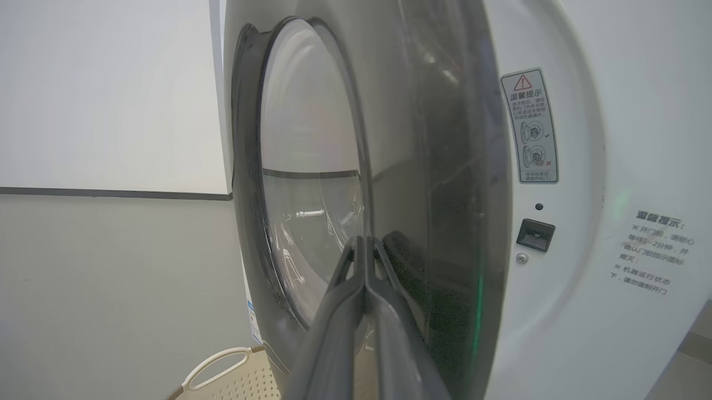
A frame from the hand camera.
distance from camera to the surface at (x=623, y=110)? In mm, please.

135

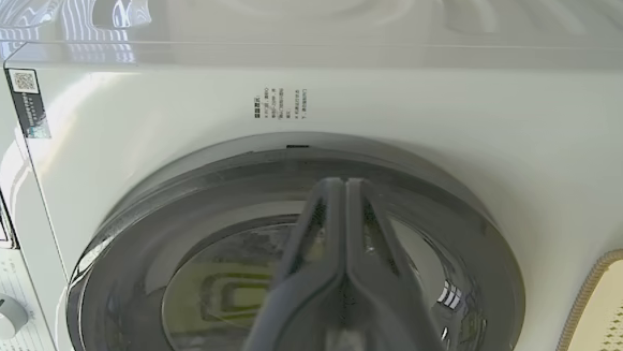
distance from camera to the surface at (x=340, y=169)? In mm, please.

426

